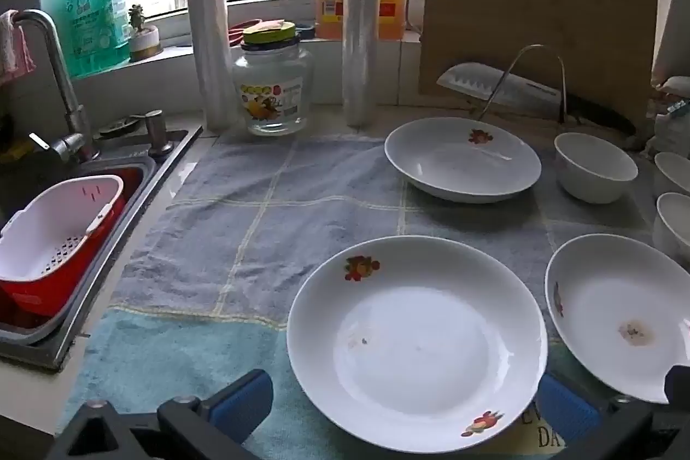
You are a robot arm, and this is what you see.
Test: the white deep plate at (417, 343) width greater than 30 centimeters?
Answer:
No.
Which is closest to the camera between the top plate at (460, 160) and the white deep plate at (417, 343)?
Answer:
The white deep plate.
